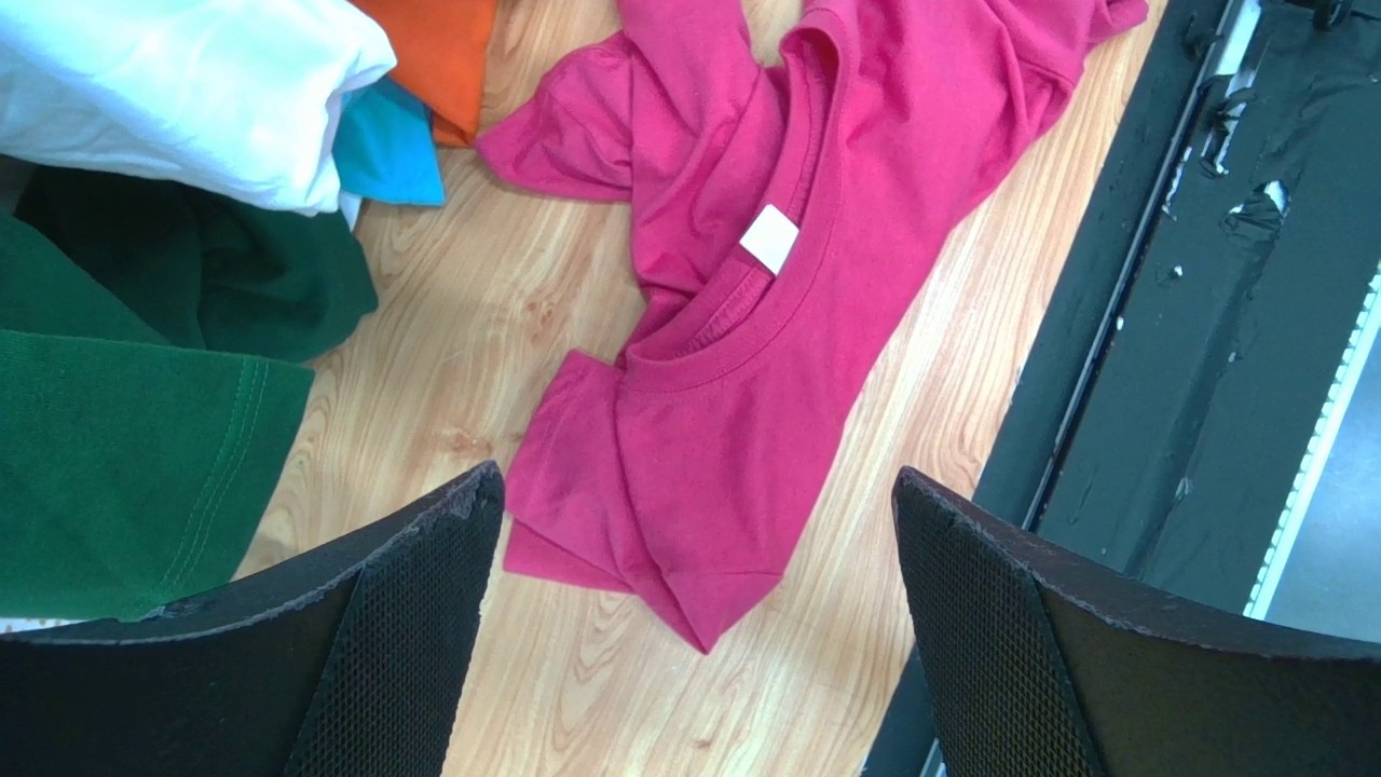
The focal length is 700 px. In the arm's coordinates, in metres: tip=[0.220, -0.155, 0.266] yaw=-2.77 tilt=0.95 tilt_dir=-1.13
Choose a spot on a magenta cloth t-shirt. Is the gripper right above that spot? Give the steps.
Magenta cloth t-shirt: at (865, 136)
Spot straight below the gripper: (740, 461)
Error right in the picture ≈ 0.067 m
Error up in the picture ≈ 0.174 m
Picture right, in the arm's axes = (cos(yaw), sin(yaw)) = (cos(-2.77), sin(-2.77)) = (-0.932, -0.363)
Picture up, in the arm's axes = (-sin(yaw), cos(yaw)) = (0.363, -0.932)
Move = error right × picture right + error up × picture up = 0.067 × (-0.932, -0.363) + 0.174 × (0.363, -0.932) = (0.001, -0.186) m
Target = tip + move = (0.220, -0.155) + (0.001, -0.186) = (0.221, -0.341) m
Distance to move = √(0.001² + (-0.186)²) = 0.186 m
Lined up (within 0.02 m)? 0.186 ≥ 0.02, so no
